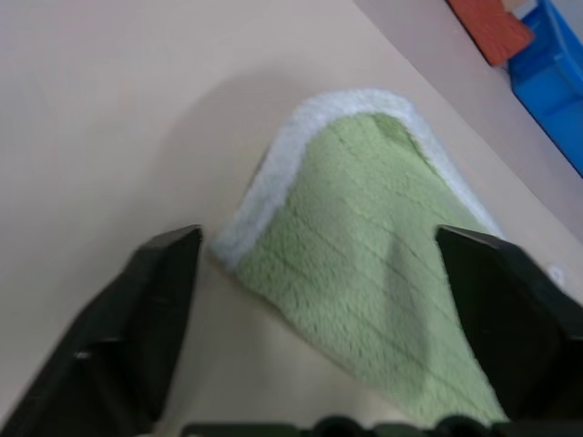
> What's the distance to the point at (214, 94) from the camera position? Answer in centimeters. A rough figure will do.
14 centimeters.
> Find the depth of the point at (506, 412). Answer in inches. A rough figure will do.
3 inches.
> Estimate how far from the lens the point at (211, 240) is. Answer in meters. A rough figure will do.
0.11 meters.
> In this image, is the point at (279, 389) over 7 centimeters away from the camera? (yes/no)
Yes.
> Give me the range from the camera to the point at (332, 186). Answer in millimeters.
122 millimeters.
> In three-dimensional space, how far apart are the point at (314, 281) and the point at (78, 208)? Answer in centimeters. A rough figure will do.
7 centimeters.
